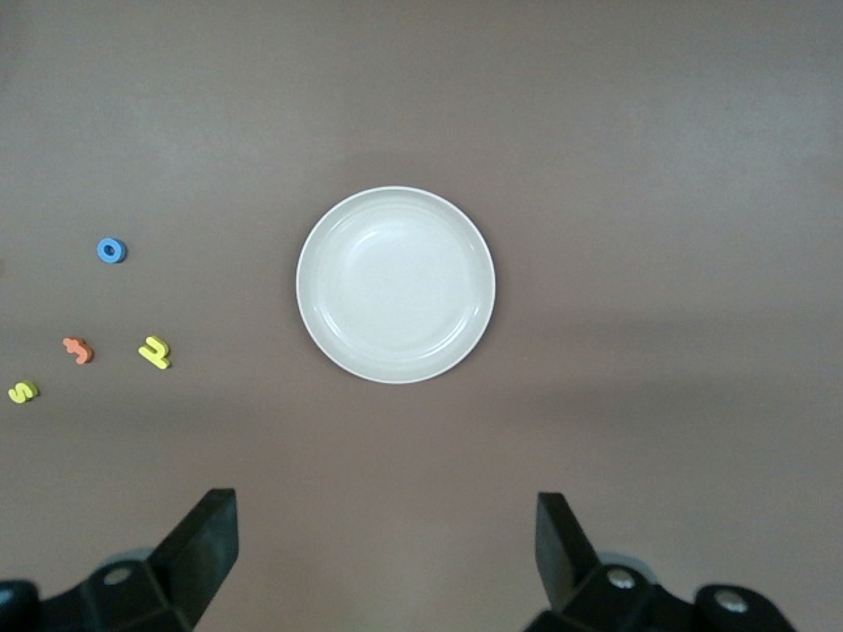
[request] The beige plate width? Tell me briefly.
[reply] Somewhere near 0.200 metres.
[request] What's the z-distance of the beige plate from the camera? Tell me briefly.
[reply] About 0.528 metres.
